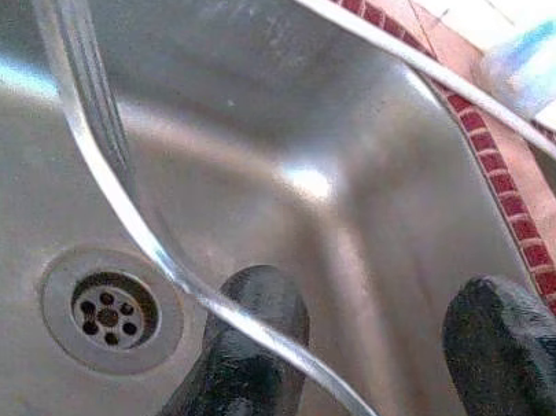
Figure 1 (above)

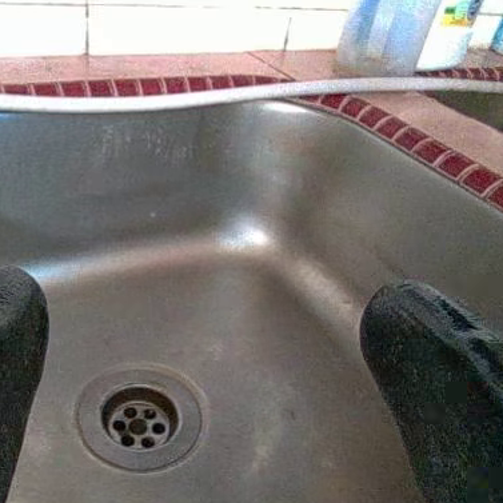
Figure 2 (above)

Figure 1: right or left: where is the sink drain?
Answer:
Left
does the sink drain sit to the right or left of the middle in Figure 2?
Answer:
Left
